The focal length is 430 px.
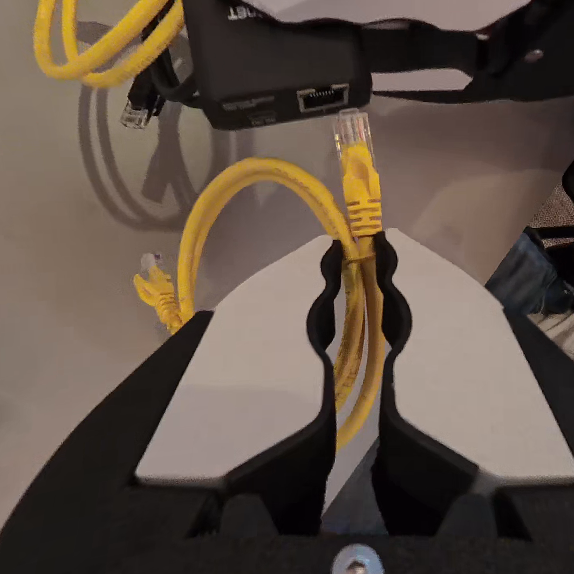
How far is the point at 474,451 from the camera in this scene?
0.206 ft

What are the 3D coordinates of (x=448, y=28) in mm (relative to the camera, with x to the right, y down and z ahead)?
(52, -82, 127)

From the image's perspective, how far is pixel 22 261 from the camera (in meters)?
0.299

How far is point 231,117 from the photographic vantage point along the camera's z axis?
14.0 cm

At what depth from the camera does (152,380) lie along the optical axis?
84mm

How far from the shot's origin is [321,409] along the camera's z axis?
0.240 ft

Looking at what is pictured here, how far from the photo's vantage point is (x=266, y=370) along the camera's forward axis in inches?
3.22

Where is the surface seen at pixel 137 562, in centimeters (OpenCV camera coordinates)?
(-1.6, 3.2, 5.6)

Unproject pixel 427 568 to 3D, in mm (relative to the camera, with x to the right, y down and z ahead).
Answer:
(17, 32, 48)

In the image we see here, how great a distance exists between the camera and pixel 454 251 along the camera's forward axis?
14.61 inches

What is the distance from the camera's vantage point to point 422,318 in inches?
3.47

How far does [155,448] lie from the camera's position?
0.072 m
